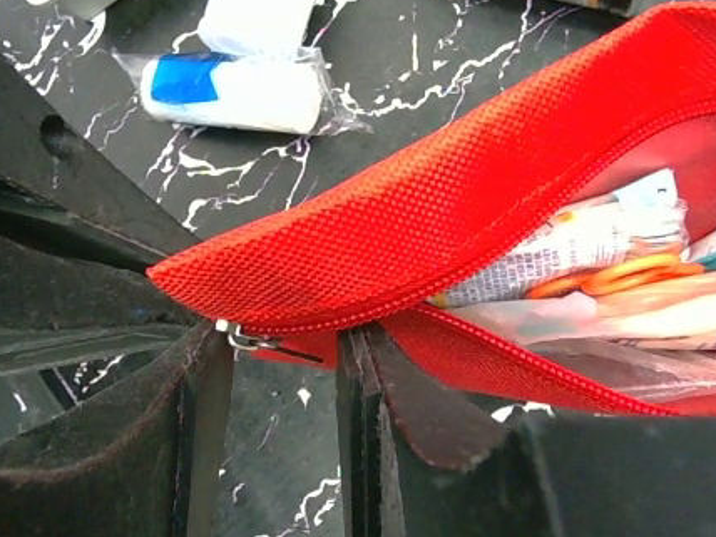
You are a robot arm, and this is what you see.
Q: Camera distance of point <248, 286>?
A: Somewhere near 11.7 centimeters.
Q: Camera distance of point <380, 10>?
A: Somewhere near 29.9 centimeters.
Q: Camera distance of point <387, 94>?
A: Somewhere near 29.2 centimeters.
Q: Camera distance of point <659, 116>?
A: Somewhere near 13.6 centimeters.
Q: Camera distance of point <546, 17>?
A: Somewhere near 27.5 centimeters.
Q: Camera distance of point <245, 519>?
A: Somewhere near 29.1 centimeters.
